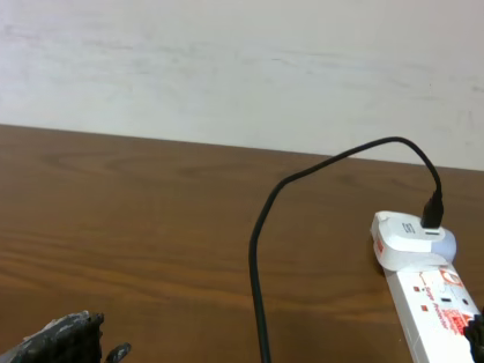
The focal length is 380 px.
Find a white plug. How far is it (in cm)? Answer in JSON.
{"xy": [415, 249], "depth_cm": 33.8}
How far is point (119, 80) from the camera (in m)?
0.574
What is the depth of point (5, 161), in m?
0.511
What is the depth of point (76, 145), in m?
0.573
